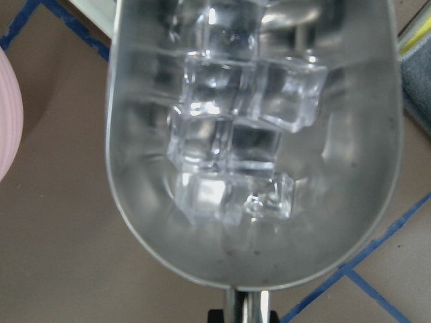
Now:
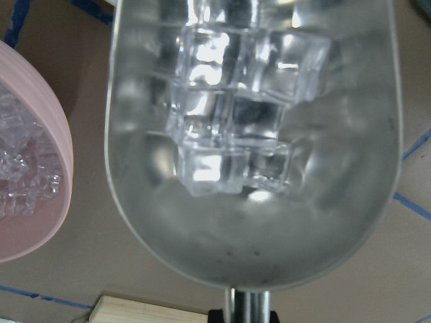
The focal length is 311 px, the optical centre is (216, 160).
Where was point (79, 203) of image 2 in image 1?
[15, 228]
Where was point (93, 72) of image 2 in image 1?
[68, 87]
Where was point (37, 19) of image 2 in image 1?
[31, 31]
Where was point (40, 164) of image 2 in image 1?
out of view
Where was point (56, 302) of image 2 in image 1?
out of view
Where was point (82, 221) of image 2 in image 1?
[13, 252]
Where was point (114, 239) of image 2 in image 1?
[42, 285]
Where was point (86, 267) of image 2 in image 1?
[1, 318]
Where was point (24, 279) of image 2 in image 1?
out of view
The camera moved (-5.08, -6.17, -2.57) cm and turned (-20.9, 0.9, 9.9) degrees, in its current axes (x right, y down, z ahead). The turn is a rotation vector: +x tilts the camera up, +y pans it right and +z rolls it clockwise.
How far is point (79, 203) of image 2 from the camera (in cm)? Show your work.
In image 1: (15, 228)
Lens distortion: small
Without the rotation = (15, 228) rotated by (20.9, -0.9, -9.9) degrees = (19, 147)
Shift in x = 19 − 79 = -60 px
Pixels from centre = 19 − 216 = -197 px
Depth = (focal length × move right − pixels from centre × move ahead) ÷ shift = (311 × (-5.08) − (-197) × (-2.57)) ÷ (-60) = (-1579.88 − 506.29) ÷ (-60) = -2086.17 ÷ (-60) = 34.8 cm
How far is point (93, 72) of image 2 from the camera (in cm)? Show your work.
In image 1: (68, 87)
Lens distortion: small
Without the rotation = (68, 87) rotated by (20.9, -0.9, -9.9) degrees = (15, -17)
Shift in y = -17 − 72 = -89 px
Pixels from centre = -17 − 160 = -177 px
Depth = (focal length × move down − pixels from centre × move ahead) ÷ shift = (311 × (-6.17) − (-177) × (-2.57)) ÷ (-89) = (-1918.87 − 454.89) ÷ (-89) = -2373.76 ÷ (-89) = 26.7 cm
